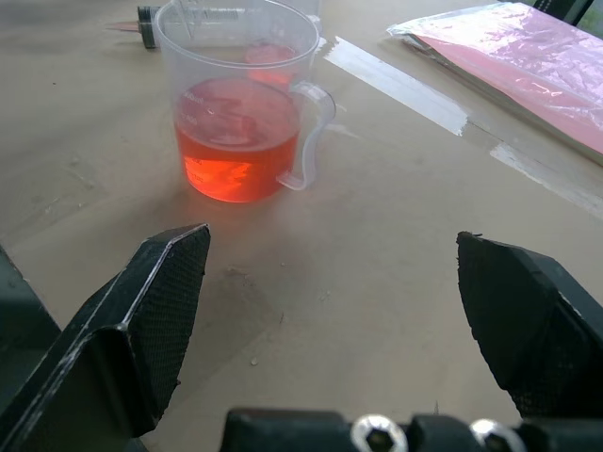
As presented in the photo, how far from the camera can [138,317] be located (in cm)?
6.2

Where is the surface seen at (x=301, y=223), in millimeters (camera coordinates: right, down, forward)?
(3, -1, 237)

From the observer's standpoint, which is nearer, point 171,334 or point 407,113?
point 171,334

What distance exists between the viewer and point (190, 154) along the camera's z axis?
9.00 inches

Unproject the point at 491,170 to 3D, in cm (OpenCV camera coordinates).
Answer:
(16.0, -4.5, 30.2)

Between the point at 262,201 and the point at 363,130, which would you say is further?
the point at 363,130

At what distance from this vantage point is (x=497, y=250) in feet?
0.27

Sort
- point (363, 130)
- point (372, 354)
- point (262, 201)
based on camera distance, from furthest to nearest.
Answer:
point (363, 130) → point (262, 201) → point (372, 354)

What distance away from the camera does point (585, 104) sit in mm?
377

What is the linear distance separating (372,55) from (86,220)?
33.4 centimetres

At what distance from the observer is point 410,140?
311 millimetres

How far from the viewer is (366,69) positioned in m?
0.38

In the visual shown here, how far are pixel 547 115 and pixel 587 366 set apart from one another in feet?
1.24

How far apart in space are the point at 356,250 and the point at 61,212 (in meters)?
0.18

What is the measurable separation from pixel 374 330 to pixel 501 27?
47.0 cm

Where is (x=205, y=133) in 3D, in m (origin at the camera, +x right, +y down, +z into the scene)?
(-0.052, -0.053, 0.212)

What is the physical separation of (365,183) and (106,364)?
0.23m

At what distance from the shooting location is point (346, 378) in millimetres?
178

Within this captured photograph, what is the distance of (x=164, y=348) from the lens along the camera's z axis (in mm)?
71

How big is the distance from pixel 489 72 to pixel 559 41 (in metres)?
0.16

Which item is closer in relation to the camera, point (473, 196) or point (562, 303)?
point (562, 303)

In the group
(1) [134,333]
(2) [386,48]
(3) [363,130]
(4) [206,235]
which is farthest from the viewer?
(2) [386,48]

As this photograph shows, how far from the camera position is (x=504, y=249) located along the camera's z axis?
80mm
